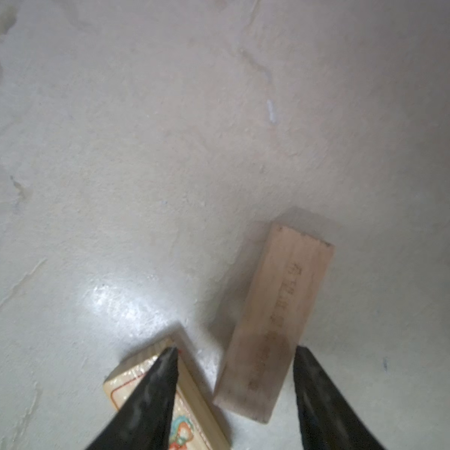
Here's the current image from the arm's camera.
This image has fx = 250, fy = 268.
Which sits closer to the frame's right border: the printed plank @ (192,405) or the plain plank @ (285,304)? the plain plank
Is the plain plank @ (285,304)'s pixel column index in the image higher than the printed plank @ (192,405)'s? yes
